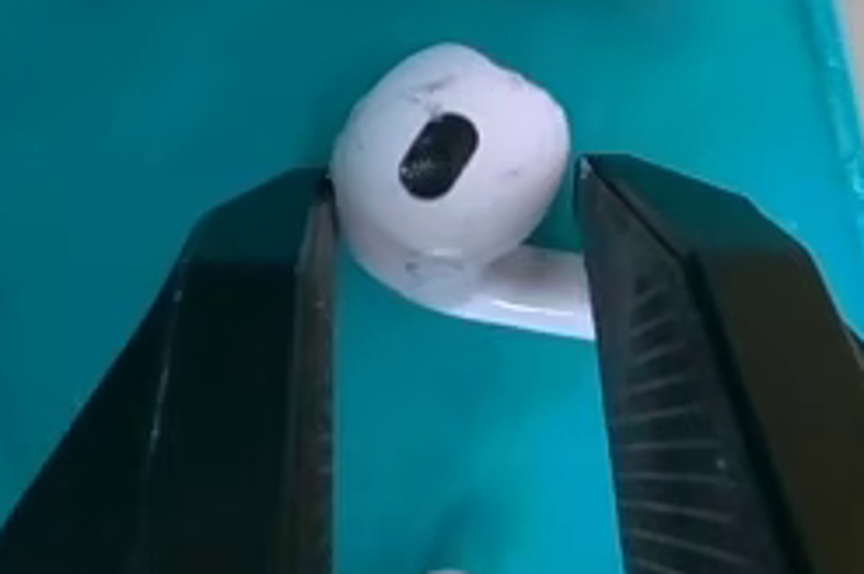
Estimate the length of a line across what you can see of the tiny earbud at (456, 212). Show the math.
Physical size ≈ 2.0 cm
Opposite edges: (437, 47), (469, 318)
Apparent size = √((469 - 437)² + (318 - 47)²) = 273 px
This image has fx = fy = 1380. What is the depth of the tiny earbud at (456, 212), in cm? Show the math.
Distance from the camera = focal length × physical size / apparent size = 1380 × 2.0 / 273 = 10.1 cm
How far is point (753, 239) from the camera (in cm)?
7.9
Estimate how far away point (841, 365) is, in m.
0.070
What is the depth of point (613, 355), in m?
0.091
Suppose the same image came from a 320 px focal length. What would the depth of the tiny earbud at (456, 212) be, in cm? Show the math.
Distance from the camera = focal length × physical size / apparent size = 320 × 2.0 / 273 = 2.3 cm
